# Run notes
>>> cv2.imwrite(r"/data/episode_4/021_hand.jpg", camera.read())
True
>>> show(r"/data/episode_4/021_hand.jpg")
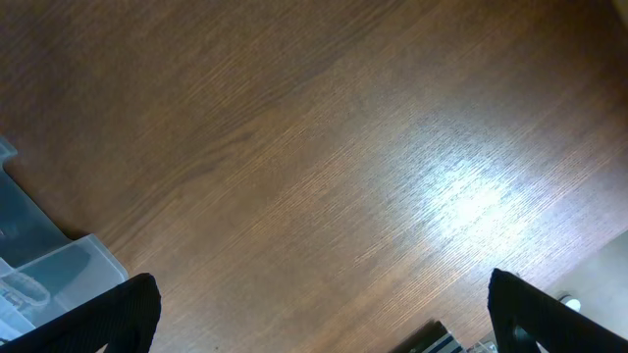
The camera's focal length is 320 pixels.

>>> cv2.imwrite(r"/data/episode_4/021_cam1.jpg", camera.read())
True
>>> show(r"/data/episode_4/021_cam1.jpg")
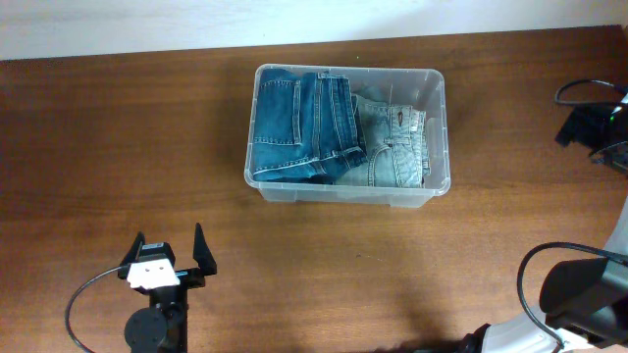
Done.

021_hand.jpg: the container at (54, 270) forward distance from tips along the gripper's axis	15.2 centimetres
